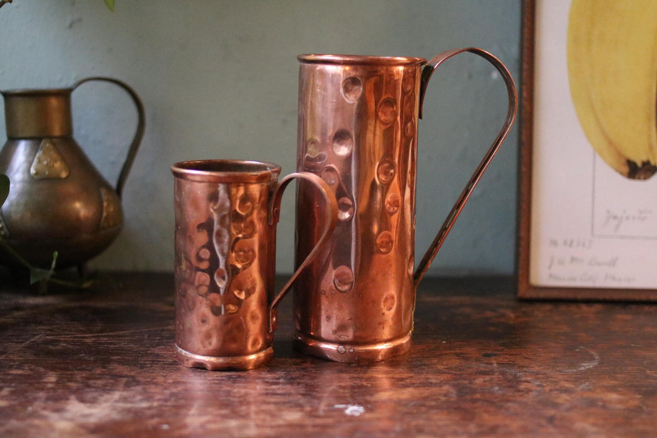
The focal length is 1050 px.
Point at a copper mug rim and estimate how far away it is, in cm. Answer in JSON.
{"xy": [359, 59], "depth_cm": 66.4}
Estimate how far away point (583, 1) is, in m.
0.819
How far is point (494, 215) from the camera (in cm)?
90.4
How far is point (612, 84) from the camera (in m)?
0.824
